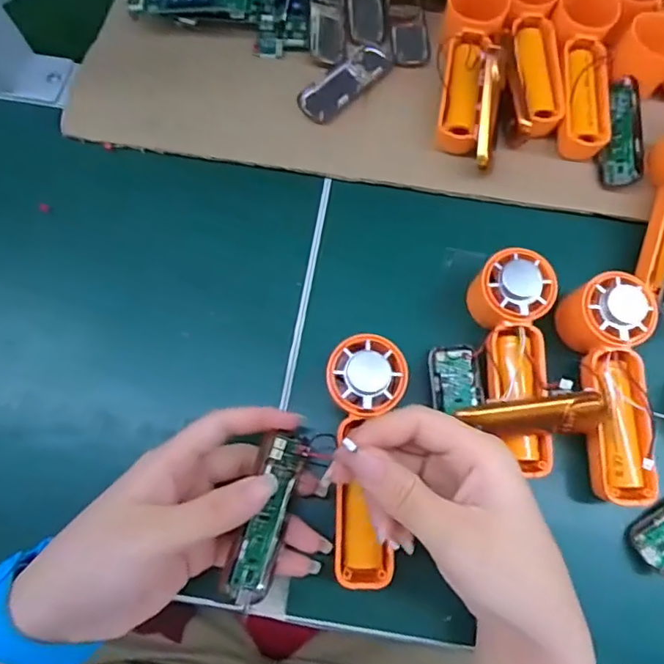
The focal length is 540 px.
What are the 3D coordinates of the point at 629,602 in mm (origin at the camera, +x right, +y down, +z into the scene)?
(177, 160, 329)

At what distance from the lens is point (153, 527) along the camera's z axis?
0.254 meters

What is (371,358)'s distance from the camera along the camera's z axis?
0.964ft

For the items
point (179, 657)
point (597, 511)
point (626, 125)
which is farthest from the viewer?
point (179, 657)

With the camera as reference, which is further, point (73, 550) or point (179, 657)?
point (179, 657)

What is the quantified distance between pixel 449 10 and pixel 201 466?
13.55 inches

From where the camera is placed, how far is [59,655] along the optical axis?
0.866 ft

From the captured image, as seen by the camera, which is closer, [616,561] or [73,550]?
[73,550]

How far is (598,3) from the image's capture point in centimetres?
36.2

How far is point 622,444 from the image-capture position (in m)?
0.306

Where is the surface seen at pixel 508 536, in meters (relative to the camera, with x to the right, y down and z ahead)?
(0.075, 0.086, 0.234)

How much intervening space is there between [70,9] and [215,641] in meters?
0.516

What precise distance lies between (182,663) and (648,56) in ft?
1.825

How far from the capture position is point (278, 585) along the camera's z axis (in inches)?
12.14

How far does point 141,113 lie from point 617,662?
19.06 inches

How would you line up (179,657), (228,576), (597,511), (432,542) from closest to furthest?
(432,542)
(228,576)
(597,511)
(179,657)

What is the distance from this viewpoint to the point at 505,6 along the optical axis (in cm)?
36.6

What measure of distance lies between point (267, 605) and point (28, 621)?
11.6 centimetres

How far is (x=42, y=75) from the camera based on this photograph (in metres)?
0.404

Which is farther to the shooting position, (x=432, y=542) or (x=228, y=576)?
(x=228, y=576)

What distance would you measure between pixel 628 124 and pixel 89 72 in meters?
0.387

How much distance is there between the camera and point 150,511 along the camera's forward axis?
10.13 inches

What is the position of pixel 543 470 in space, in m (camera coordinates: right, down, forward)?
(0.118, 0.076, 0.304)
